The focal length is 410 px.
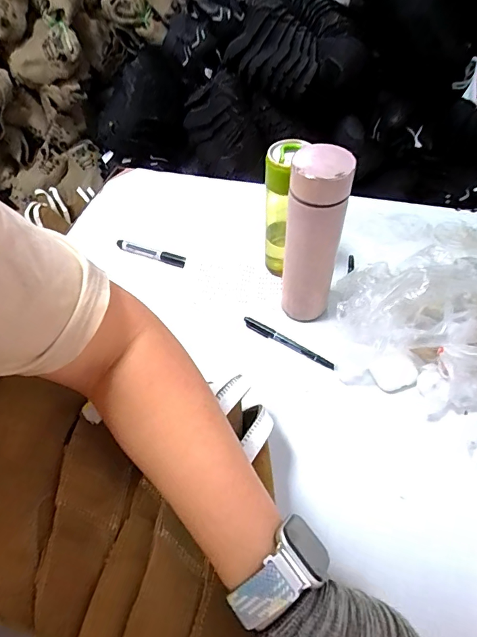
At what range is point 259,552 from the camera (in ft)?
0.815

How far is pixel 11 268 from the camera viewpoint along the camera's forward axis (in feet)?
0.701

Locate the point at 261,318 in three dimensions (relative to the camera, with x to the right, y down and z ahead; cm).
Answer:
(3.3, 0.0, 56.7)

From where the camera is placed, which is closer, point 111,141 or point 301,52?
point 301,52

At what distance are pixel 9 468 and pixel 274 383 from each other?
0.314 m

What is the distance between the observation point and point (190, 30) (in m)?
1.598

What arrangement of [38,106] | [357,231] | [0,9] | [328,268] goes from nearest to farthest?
[328,268]
[357,231]
[0,9]
[38,106]

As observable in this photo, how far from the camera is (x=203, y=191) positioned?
2.555 ft

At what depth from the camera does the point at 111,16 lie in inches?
70.30

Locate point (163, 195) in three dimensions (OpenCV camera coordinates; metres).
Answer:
(-0.147, -0.241, 0.799)

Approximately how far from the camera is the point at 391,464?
449mm

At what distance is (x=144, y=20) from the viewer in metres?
1.795

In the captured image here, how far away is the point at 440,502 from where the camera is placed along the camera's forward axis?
0.427m

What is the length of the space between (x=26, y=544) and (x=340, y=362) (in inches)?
14.88

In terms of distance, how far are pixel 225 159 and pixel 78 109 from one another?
754mm

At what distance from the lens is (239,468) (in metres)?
0.277

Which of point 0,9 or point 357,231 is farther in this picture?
point 0,9

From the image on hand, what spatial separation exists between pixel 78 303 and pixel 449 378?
1.332ft

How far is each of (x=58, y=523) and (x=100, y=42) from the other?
2.060m

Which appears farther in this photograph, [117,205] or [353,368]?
[117,205]

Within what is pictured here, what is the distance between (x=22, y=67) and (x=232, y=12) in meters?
0.917

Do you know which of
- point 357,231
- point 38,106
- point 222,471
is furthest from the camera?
point 38,106

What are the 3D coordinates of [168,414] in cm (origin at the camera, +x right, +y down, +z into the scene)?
(-4.7, 6.5, 27.4)
